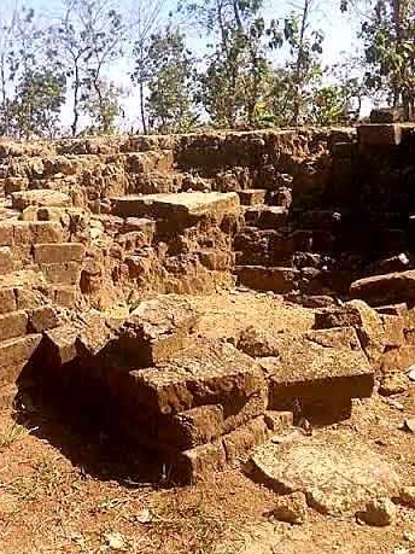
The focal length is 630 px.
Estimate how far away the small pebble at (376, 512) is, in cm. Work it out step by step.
Endpoints: (355, 513), (397, 513)
Physical span ≈ 23.7 cm
Apparent span = 397 - 355 = 42 px
Depth = focal length * physical span / apparent span = 630 * 23.7 / 42 = 355.5 cm
